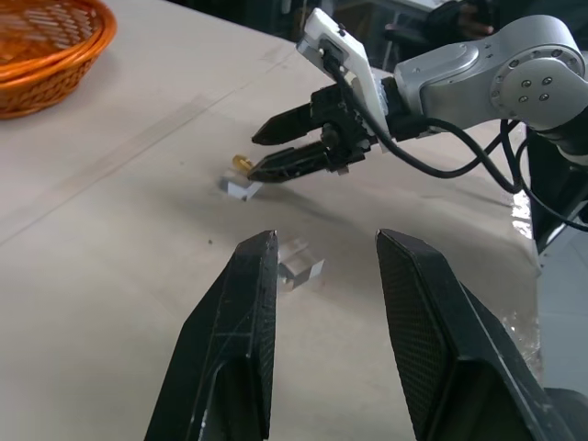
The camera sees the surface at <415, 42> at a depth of 97.1 centimetres.
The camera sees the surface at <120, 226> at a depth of 27.9 centimetres.
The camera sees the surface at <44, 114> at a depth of 36.3 centimetres.
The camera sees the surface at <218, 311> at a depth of 6.7 centimetres.
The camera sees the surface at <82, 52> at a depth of 33.5 centimetres.
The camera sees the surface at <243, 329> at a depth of 6.4 centimetres.
